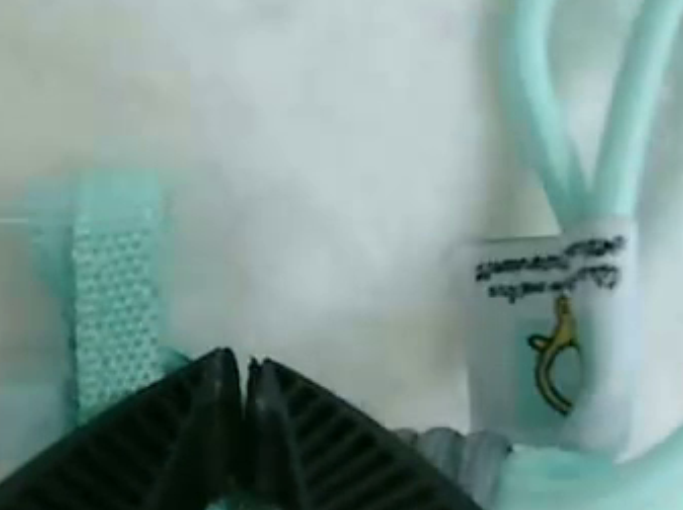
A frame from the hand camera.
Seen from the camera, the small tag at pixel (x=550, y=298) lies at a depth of 5.4 inches.
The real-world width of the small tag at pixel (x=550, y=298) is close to 1.0 inches.
